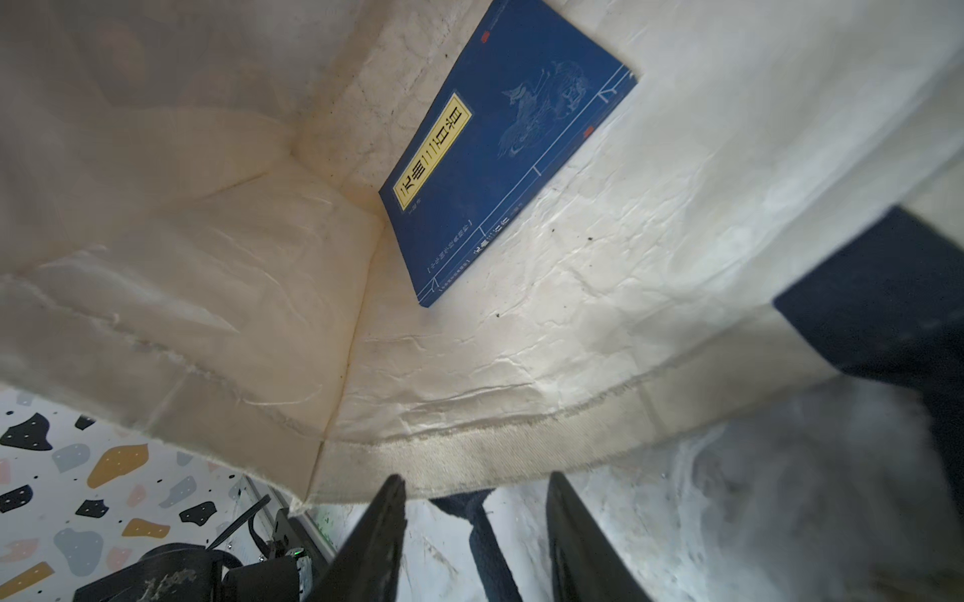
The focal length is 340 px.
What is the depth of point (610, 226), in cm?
15.0
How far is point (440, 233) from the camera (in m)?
0.232
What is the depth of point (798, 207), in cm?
10.1
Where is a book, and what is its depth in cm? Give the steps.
Location: (501, 156)
Edges: (394, 232), (576, 29)
Apparent size = √((576 − 394)² + (232 − 29)²) = 273 px
Physical size ≈ 16.8 cm
Distance = focal length × physical size / apparent size = 340 × 16.8 / 273 = 20.9 cm
